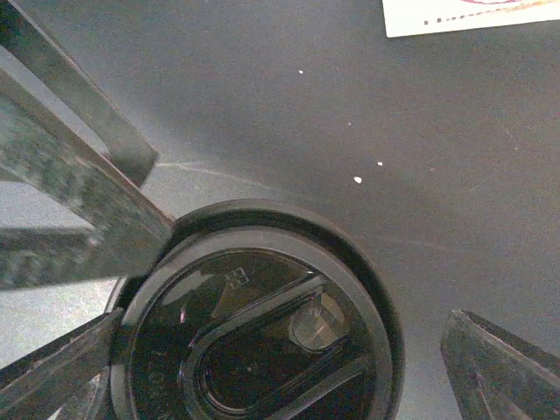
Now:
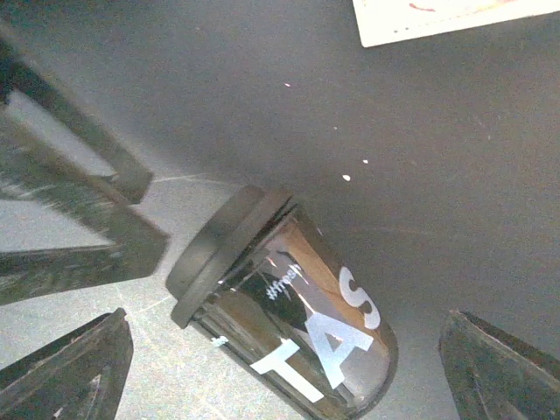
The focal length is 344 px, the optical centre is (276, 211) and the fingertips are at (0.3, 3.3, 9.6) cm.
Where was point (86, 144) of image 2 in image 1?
[74, 112]
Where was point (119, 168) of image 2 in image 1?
[115, 143]
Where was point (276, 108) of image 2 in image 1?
[287, 97]
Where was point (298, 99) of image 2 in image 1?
[312, 89]
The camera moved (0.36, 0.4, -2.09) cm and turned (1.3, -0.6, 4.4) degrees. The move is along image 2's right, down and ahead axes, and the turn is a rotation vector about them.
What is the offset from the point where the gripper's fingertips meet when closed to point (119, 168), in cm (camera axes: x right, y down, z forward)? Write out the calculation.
Match in image 1: (115, 143)
Lens distortion: small
With the camera's turn undone = (115, 143) rotated by (-1.3, 0.6, -4.4) degrees = (116, 164)
Disparity in y = 164 - 168 = -4 px, too small to triangulate
Depth ≈ 14.2 cm
Right of the camera = (x - centre x) × depth / focal length = (119 - 276) × 14.2 / 344 = -6.5 cm
Down from the camera = (y - centre y) × depth / focal length = (168 - 211) × 14.2 / 344 = -1.8 cm
From the fingertips = (right, down, depth) - fingertips = (-6.5, -1.8, 14.2) - (0.3, 3.3, 9.6) = (-6.8, -5.1, 4.6) cm
Between the fingers? no
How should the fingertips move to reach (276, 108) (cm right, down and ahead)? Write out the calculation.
Match in image 1: (287, 97)
Lens distortion: small
With the camera's turn undone = (287, 97) rotated by (-1.3, 0.6, -4.4) degrees = (282, 105)
Disparity in x = 282 - 276 = 6 px, too small to triangulate
Depth ≈ 24.3 cm
Right of the camera = (x - centre x) × depth / focal length = (276 - 276) × 24.3 / 344 = 0.0 cm
Down from the camera = (y - centre y) × depth / focal length = (108 - 211) × 24.3 / 344 = -7.3 cm
From the fingertips = (right, down, depth) - fingertips = (0.0, -7.3, 24.3) - (0.3, 3.3, 9.6) = (-0.3, -10.6, 14.7) cm
Between the fingers? no
